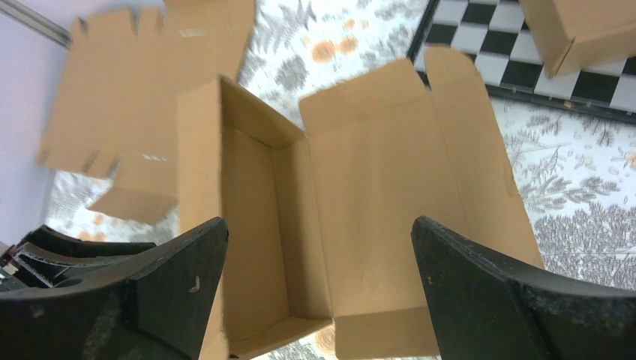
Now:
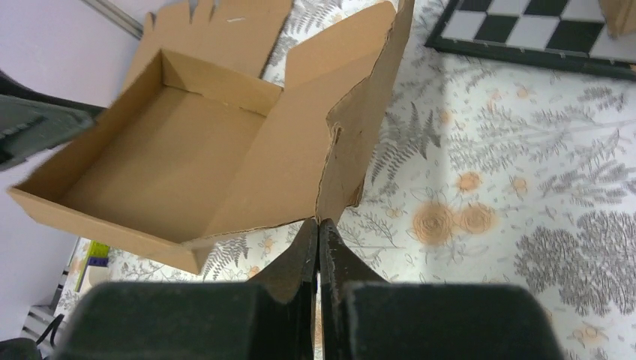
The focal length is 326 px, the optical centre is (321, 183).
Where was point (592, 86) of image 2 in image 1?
[535, 114]
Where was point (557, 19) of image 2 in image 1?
[507, 58]
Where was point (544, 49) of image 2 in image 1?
[499, 84]
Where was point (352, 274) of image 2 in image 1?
on the gripper
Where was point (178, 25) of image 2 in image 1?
[119, 35]
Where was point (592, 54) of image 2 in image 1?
[536, 90]
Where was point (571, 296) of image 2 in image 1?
hidden
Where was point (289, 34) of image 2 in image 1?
[256, 53]
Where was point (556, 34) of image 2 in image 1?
[507, 71]
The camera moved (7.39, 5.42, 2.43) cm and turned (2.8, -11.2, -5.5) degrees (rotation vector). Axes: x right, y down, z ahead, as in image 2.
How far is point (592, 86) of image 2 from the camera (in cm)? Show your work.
Same point in image 1: (535, 114)
Lens distortion: small
With the camera's turn undone = (535, 114) rotated by (-2.8, 11.2, 5.5) degrees = (645, 148)
Shift in y = 148 - 86 = 62 px
Pixels from centre = 148 - 183 = -35 px
Depth = (focal length * move down - pixels from centre * move ahead) / shift = (326 * 5.42 - (-35) * 2.43) / 62 = (1766.92 - (-85.05)) / 62 = 1851.97 / 62 = 29.9 cm
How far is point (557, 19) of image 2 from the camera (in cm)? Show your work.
Same point in image 1: (507, 58)
Lens distortion: small
With the camera's turn undone = (507, 58) rotated by (-2.8, 11.2, 5.5) degrees = (612, 83)
Shift in y = 83 - 19 = 64 px
Pixels from centre = 83 - 183 = -100 px
Depth = (focal length * move down - pixels from centre * move ahead) / shift = (326 * 5.42 - (-100) * 2.43) / 64 = (1766.92 - (-243)) / 64 = 2009.92 / 64 = 31.4 cm
